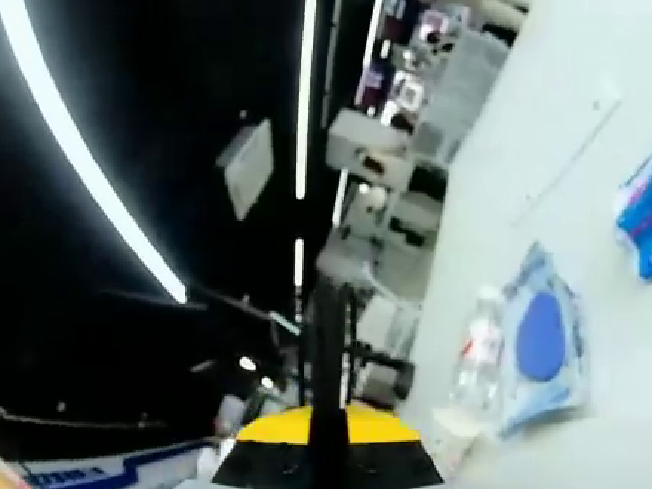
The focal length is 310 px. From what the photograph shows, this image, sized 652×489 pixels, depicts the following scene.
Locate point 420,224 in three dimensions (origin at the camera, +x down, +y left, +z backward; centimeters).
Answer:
(-28.9, -130.3, -422.1)

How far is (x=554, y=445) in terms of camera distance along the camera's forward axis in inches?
7.06

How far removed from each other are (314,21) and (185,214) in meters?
2.95

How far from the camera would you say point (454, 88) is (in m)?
0.96

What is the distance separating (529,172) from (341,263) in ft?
15.74

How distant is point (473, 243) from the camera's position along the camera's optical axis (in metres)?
0.64

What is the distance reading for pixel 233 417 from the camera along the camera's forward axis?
12.389 feet

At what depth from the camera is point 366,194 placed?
15.638 feet

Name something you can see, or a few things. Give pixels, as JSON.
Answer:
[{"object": "black cable", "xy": [325, 365]}]

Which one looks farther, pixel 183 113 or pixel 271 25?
pixel 271 25

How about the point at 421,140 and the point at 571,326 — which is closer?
the point at 571,326

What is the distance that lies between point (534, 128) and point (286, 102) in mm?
3988

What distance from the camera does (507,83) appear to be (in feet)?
2.16

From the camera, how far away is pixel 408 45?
279.3 cm

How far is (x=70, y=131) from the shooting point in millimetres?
1279

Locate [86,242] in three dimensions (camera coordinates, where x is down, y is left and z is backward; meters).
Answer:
(-0.063, 2.150, -2.229)

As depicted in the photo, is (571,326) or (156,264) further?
(156,264)

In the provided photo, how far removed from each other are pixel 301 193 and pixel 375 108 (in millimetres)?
2075
